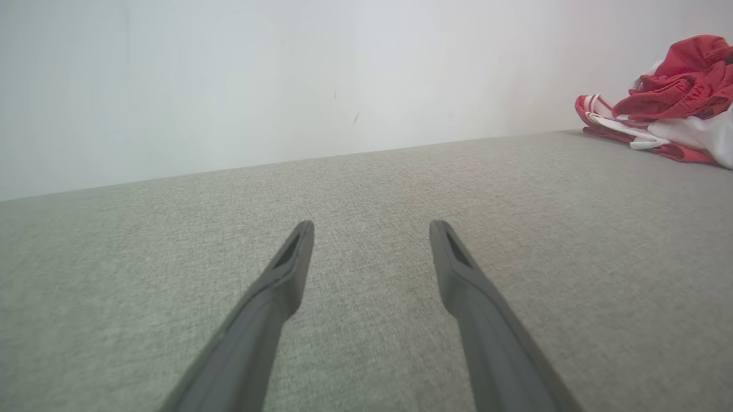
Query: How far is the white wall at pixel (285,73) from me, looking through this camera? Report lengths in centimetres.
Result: 42.9
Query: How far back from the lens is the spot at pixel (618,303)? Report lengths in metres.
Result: 0.178
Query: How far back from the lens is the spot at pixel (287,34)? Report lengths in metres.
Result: 0.409
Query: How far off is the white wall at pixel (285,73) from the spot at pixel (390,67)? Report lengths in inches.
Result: 6.7
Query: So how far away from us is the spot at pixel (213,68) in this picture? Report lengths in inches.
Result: 15.5
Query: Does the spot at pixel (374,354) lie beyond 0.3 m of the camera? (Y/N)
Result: N.
